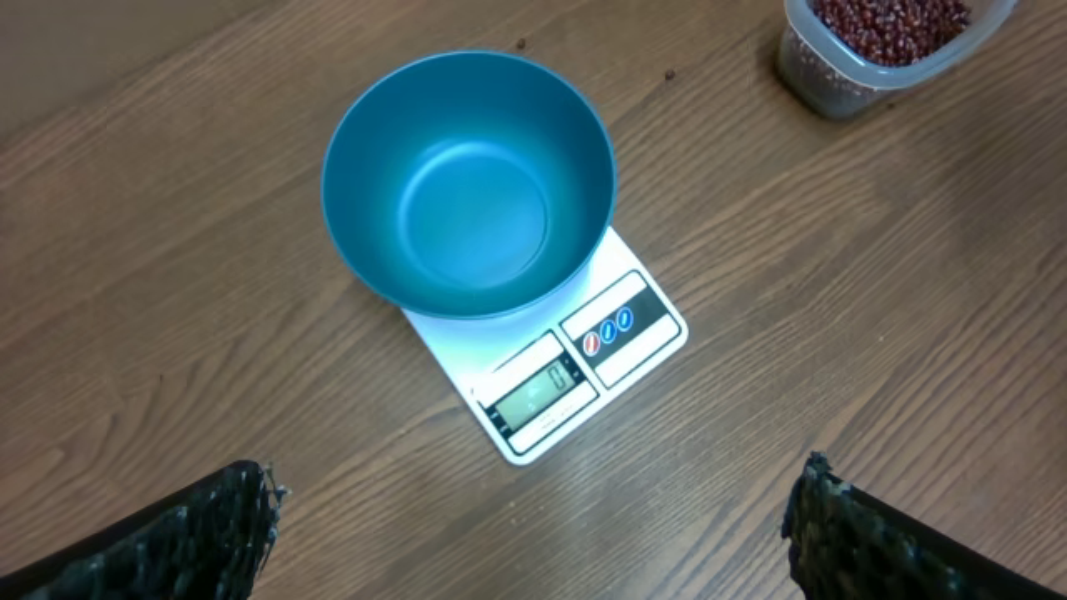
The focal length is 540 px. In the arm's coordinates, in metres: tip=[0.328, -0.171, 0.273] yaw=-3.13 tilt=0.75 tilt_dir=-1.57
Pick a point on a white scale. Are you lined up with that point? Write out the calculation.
White scale: pixel (539, 364)
Going straight down, the gripper lands at: (529, 474)
Error right in the picture ≈ 0.006 m
Error up in the picture ≈ 0.070 m
Picture right, in the arm's axes = (cos(yaw), sin(yaw)) = (cos(-3.13), sin(-3.13)) = (-1.000, -0.012)
Picture up, in the arm's axes = (-sin(yaw), cos(yaw)) = (0.012, -1.000)
Move = error right · picture right + error up · picture up = 0.006 · (-1.000, -0.012) + 0.070 · (0.012, -1.000) = (-0.005, -0.070) m
New position = tip + move = (0.328, -0.171) + (-0.005, -0.070) = (0.323, -0.241) m
Length of the move = √((-0.005)² + (-0.070)²) = 0.070 m
Lined up (within 0.02 m)? 0.070 ≥ 0.02, so no
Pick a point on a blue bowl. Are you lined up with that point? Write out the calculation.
Blue bowl: pixel (469, 169)
Going straight down, the gripper lands at: (529, 474)
Error right in the picture ≈ -0.044 m
Error up in the picture ≈ 0.202 m
Picture right, in the arm's axes = (cos(yaw), sin(yaw)) = (cos(-3.13), sin(-3.13)) = (-1.000, -0.012)
Picture up, in the arm's axes = (-sin(yaw), cos(yaw)) = (0.012, -1.000)
Move = error right · picture right + error up · picture up = -0.044 · (-1.000, -0.012) + 0.202 · (0.012, -1.000) = (0.046, -0.201) m
New position = tip + move = (0.328, -0.171) + (0.046, -0.201) = (0.374, -0.372) m
Length of the move = √(0.046² + (-0.201)²) = 0.206 m
Lined up (within 0.02 m)? 0.206 ≥ 0.02, so no
